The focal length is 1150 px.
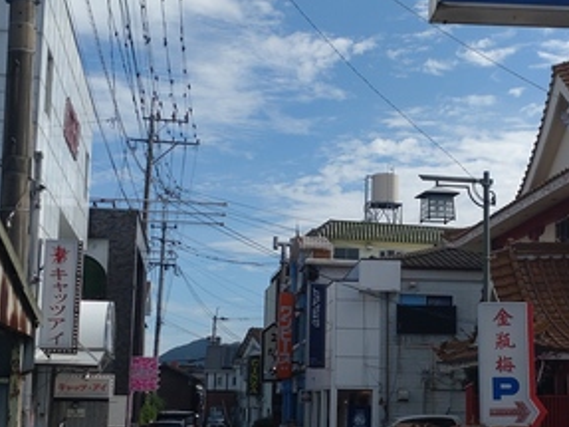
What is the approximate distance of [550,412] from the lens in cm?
2159

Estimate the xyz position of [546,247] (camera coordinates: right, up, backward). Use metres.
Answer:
(5.03, -0.65, -21.77)

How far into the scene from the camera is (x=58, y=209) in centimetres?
2960

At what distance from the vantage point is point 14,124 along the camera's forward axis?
42.3 feet

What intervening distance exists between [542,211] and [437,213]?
81.2ft

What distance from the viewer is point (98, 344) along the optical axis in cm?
2656

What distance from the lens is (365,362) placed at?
121 ft

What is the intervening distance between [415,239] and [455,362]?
4295cm

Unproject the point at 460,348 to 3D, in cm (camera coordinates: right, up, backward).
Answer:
(351, -269, -2259)

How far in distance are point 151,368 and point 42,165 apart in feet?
44.6

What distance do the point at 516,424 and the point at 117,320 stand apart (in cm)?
2475

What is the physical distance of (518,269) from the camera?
21.3 meters

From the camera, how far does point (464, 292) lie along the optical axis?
3794 centimetres

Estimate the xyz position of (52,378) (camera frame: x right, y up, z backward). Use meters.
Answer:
(-5.39, -3.85, -27.20)

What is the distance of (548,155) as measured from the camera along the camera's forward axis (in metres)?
26.9

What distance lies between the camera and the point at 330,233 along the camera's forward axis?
214ft

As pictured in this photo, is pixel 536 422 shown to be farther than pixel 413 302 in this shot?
No

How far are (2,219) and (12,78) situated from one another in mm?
1597

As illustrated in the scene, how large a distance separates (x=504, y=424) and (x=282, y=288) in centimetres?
3184
